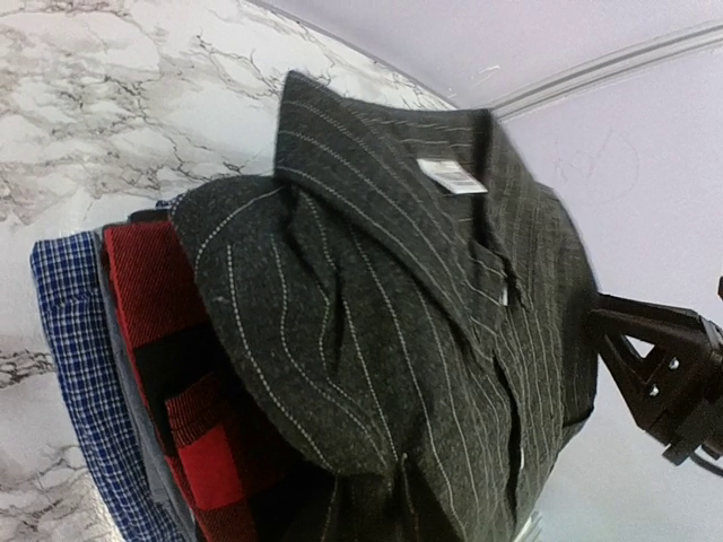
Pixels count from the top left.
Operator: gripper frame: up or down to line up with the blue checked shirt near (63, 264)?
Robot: Up
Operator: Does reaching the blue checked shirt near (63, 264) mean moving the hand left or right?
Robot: Left
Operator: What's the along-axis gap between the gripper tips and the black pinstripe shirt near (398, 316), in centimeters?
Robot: 3.7cm
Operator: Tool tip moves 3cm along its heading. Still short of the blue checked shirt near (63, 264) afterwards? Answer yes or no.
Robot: Yes
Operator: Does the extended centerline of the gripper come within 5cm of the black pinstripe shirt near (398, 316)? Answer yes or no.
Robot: Yes
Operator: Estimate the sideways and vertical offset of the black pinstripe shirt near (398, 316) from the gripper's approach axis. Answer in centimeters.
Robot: Right: 0.8cm; up: 2.9cm
